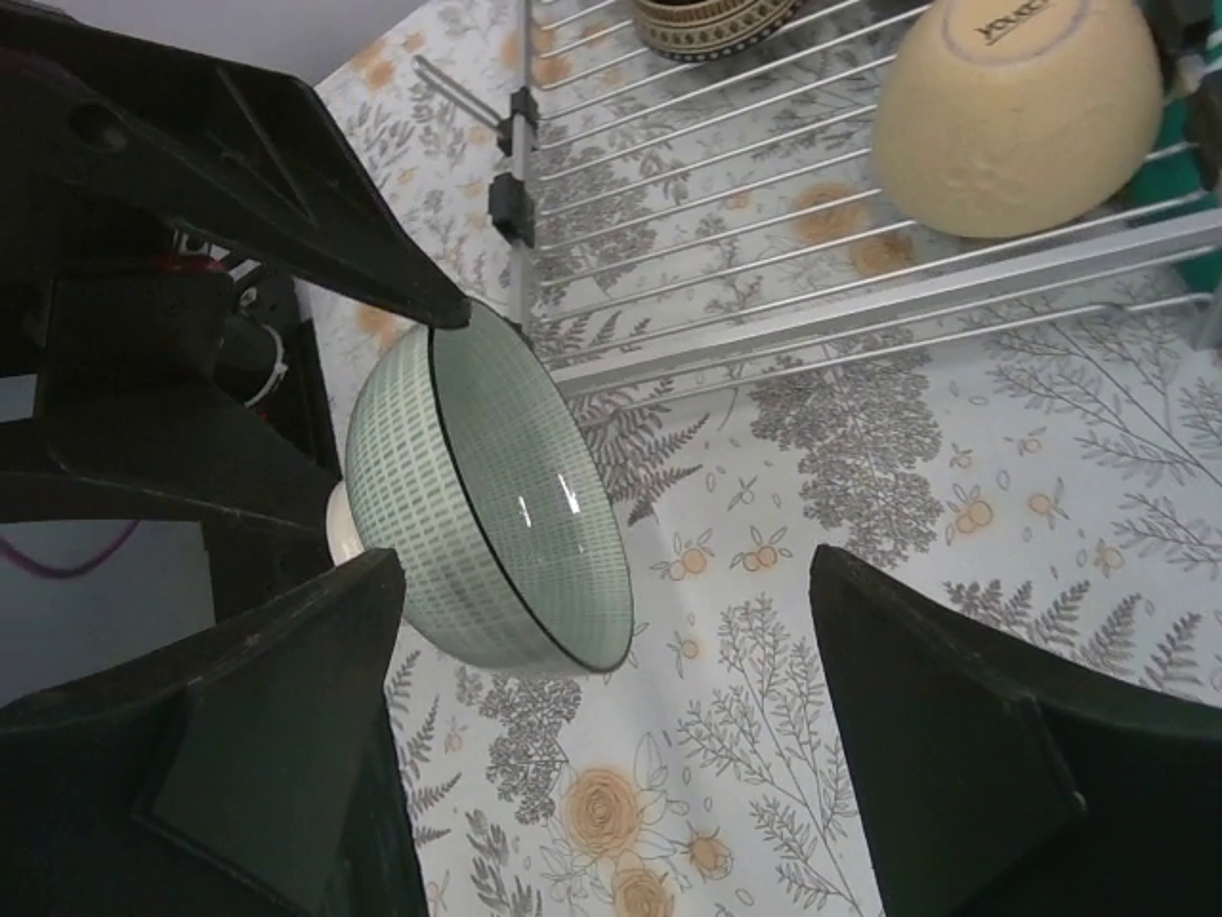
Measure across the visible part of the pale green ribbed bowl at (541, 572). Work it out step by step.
Physical size: about 8.9 cm
Edges: (405, 334), (550, 671)
Size in pixels = sqrt((550 - 405)^2 + (671 - 334)^2) = 367 px
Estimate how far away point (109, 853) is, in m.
0.064
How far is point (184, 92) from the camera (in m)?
0.173
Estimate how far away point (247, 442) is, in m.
0.222
